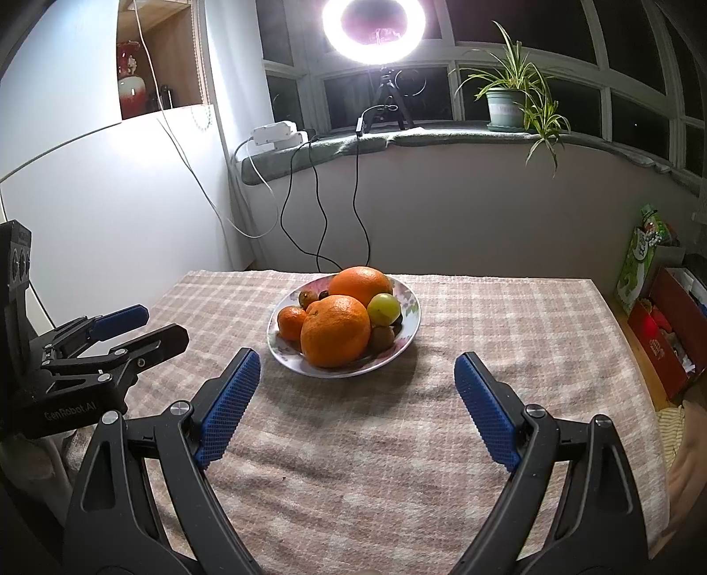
(1) What distance separates the flowered plate near (408, 330) from the camera (centimeters)?
Solution: 27.9 centimeters
(2) Tell me if the potted plant near (504, 103) is nearer to the camera than 20 centimeters. Answer yes or no.
Solution: no
(3) Taking the checked cloth near (507, 327) as the reference, how far behind it is the spot at (280, 102) in depth (centimeters)?
Solution: 73.6 centimeters
(4) distance from camera to the spot at (181, 417) (centimeters)?
Solution: 6.5 centimeters
(5) How far away does the spot at (314, 419) sit from the point where this was shot (centimeters)?
Solution: 23.0 centimeters
(6) depth of the green grape-like fruit near (383, 308)
[centimeters]
Solution: 26.4 centimeters
(7) What's the range from the camera to the spot at (565, 360) (centimeters)?
Solution: 22.3 centimeters
